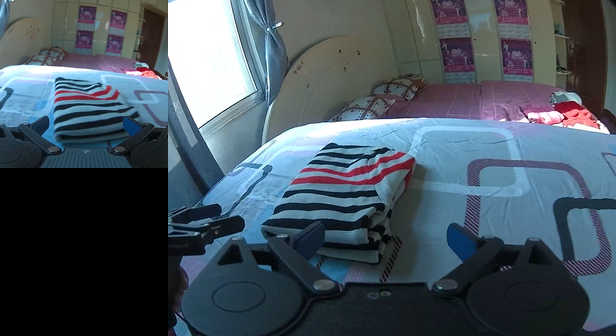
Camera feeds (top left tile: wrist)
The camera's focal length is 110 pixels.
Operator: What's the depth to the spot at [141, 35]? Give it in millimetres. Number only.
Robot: 2888
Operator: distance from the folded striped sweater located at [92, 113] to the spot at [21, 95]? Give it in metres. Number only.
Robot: 0.280
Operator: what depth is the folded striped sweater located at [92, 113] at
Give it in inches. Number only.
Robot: 10.5
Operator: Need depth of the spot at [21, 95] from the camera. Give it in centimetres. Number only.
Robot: 37.5
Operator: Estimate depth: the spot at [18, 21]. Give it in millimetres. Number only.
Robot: 978
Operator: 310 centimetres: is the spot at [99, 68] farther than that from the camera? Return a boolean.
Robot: False
